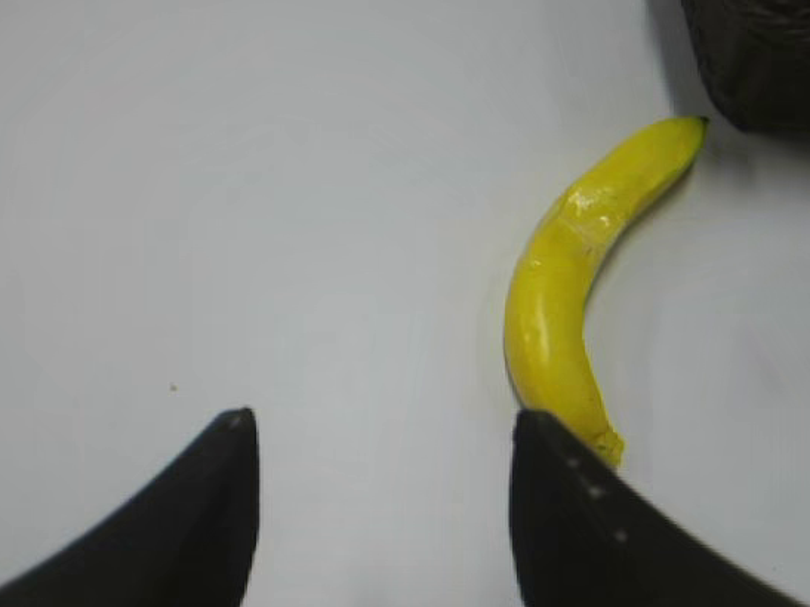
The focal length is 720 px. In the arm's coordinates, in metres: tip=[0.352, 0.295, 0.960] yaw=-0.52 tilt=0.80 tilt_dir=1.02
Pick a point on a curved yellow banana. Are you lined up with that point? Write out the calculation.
Curved yellow banana: at (548, 363)
Going straight down, the gripper lands at: (359, 554)
Offset right in the picture ≈ 0.076 m
Offset up in the picture ≈ 0.072 m
Picture right, in the arm's axes = (cos(yaw), sin(yaw)) = (cos(-0.52), sin(-0.52)) = (0.868, -0.497)
Picture up, in the arm's axes = (-sin(yaw), cos(yaw)) = (0.497, 0.868)
Move = offset right · picture right + offset up · picture up = 0.076 · (0.868, -0.497) + 0.072 · (0.497, 0.868) = (0.102, 0.025) m
New position = tip + move = (0.352, 0.295) + (0.102, 0.025) = (0.454, 0.320) m
Length of the move = √(0.102² + 0.025²) = 0.105 m
Lined up (within 0.02 m)? 0.105 ≥ 0.02, so no
